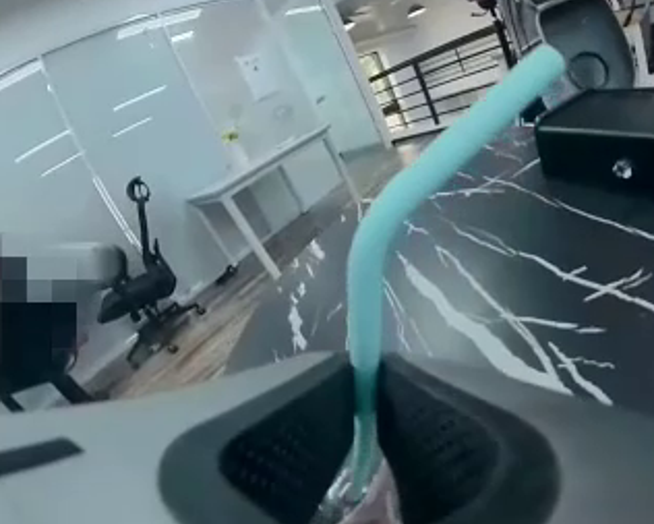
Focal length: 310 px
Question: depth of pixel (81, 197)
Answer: 217 centimetres

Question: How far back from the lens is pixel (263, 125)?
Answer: 299 centimetres

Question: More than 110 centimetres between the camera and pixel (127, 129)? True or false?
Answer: true

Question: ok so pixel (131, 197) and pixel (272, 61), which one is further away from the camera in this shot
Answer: pixel (272, 61)

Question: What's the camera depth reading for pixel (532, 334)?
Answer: 20 centimetres

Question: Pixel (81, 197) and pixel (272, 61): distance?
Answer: 229 centimetres

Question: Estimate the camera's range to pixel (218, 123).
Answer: 272 centimetres

